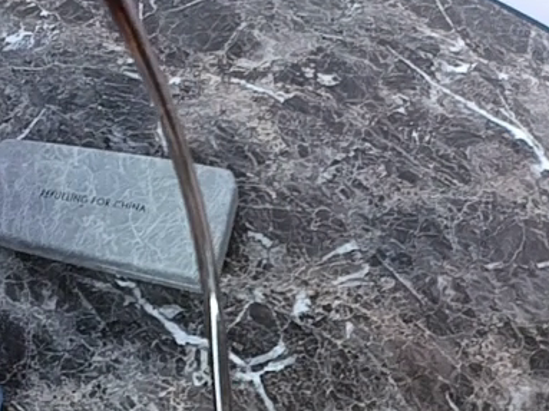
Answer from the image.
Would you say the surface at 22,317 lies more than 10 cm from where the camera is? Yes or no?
Yes
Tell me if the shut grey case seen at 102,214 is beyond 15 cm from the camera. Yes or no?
Yes
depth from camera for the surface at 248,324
I'd say 27.1 cm.
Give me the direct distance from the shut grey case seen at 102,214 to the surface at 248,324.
About 10.3 cm, straight-line.
